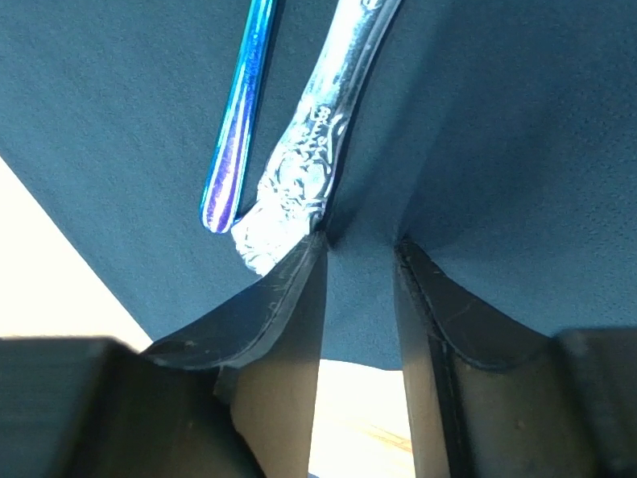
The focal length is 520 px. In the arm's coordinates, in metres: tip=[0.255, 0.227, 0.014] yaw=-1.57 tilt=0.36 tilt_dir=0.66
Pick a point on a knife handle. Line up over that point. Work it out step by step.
Knife handle: at (352, 67)
Spot straight below the gripper: (364, 240)
Error right in the image ≈ -0.002 m
Error up in the image ≈ 0.054 m
Image right, in the arm's axes = (cos(yaw), sin(yaw)) = (cos(-1.57), sin(-1.57)) = (0.001, -1.000)
Image up, in the arm's axes = (-sin(yaw), cos(yaw)) = (1.000, 0.001)
Move = error right · image right + error up · image up = -0.002 · (0.001, -1.000) + 0.054 · (1.000, 0.001) = (0.054, 0.002) m
Target = tip + move = (0.255, 0.227) + (0.054, 0.002) = (0.309, 0.229) m
Distance to move = √(0.054² + 0.002²) = 0.054 m
Lined up to begin with (within 0.02 m)? 0.054 ≥ 0.02, so no
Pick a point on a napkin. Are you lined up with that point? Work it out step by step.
Napkin: at (558, 79)
Spot straight below the gripper: (364, 240)
Error right in the image ≈ 0.043 m
Error up in the image ≈ 0.055 m
Image right, in the arm's axes = (cos(yaw), sin(yaw)) = (cos(-1.57), sin(-1.57)) = (0.001, -1.000)
Image up, in the arm's axes = (-sin(yaw), cos(yaw)) = (1.000, 0.001)
Move = error right · image right + error up · image up = 0.043 · (0.001, -1.000) + 0.055 · (1.000, 0.001) = (0.055, -0.043) m
Target = tip + move = (0.255, 0.227) + (0.055, -0.043) = (0.310, 0.184) m
Distance to move = √(0.055² + (-0.043)²) = 0.070 m
Lined up (within 0.02 m)? 0.070 ≥ 0.02, so no
